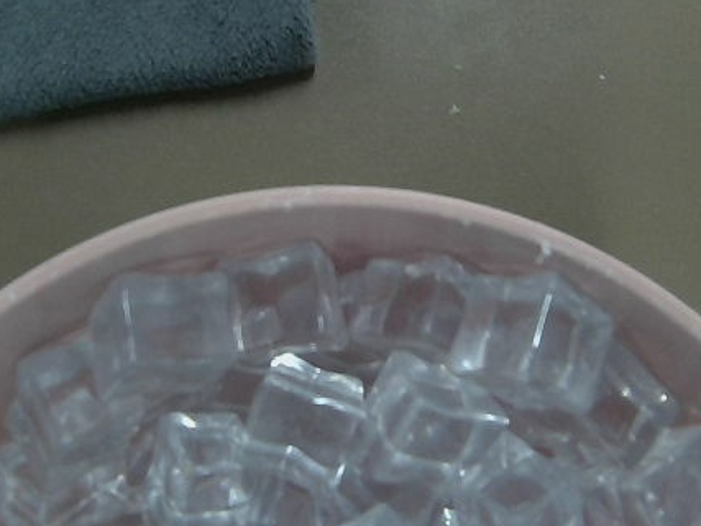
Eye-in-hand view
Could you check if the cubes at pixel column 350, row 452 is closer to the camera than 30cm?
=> Yes
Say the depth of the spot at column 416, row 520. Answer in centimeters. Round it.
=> Roughly 18cm
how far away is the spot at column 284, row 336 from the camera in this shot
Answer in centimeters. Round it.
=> Roughly 17cm
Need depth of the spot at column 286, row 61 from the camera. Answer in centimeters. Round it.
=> Roughly 22cm
